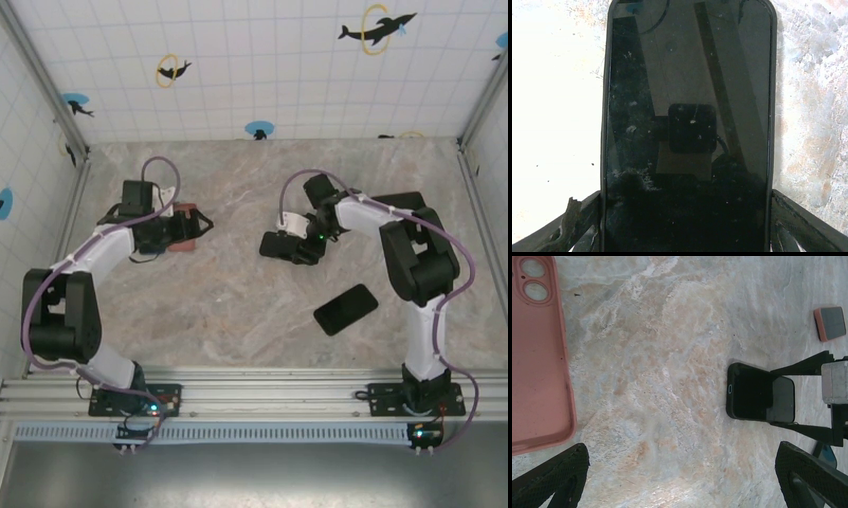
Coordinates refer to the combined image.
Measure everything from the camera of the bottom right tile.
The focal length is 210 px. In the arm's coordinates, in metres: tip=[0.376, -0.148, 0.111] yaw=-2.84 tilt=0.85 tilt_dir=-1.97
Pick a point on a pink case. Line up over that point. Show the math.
Pink case: pixel (538, 356)
Where the gripper would land: (611, 433)
Offset right in the picture ≈ -0.058 m
Offset up in the picture ≈ 0.061 m
Picture right, in the arm's axes = (cos(yaw), sin(yaw)) = (cos(-2.84), sin(-2.84)) = (-0.955, -0.297)
Picture up, in the arm's axes = (-sin(yaw), cos(yaw)) = (0.297, -0.955)
Move = offset right × picture right + offset up × picture up = -0.058 × (-0.955, -0.297) + 0.061 × (0.297, -0.955) = (0.074, -0.041) m
New position = tip + move = (0.376, -0.148) + (0.074, -0.041) = (0.450, -0.189) m
Distance to move = √(0.074² + (-0.041)²) = 0.085 m
Lined up already (within 0.02 m)? 0.085 ≥ 0.02, so no
